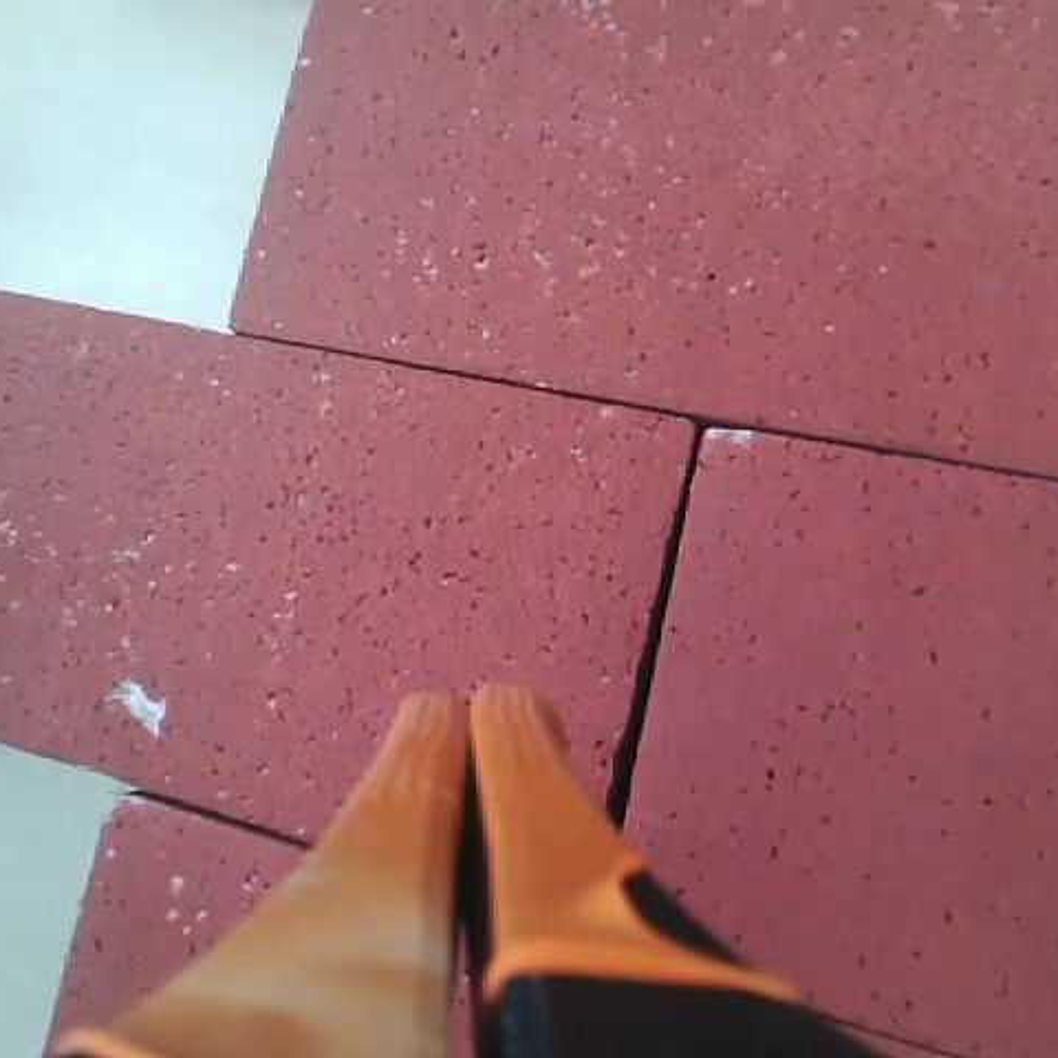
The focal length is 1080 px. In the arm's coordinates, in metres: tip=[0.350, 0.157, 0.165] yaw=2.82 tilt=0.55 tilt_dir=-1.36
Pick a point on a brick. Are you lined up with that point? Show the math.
Brick: at (911, 772)
Spot straight below the gripper: (640, 686)
Gap right in the picture ≈ 0.057 m
Gap up in the picture ≈ -0.015 m
Picture right, in the arm's axes = (cos(yaw), sin(yaw)) = (cos(2.82), sin(2.82)) = (-0.949, 0.316)
Picture up, in the arm's axes = (-sin(yaw), cos(yaw)) = (-0.316, -0.949)
Move = gap right × picture right + gap up × picture up = 0.057 × (-0.949, 0.316) + (-0.015) × (-0.316, -0.949) = (-0.049, 0.032) m
Goal = tip + move = (0.350, 0.157) + (-0.049, 0.032) = (0.301, 0.189) m
Distance to move = √((-0.049)² + 0.032²) = 0.059 m
Lined up (within 0.02 m)? 0.059 ≥ 0.02, so no
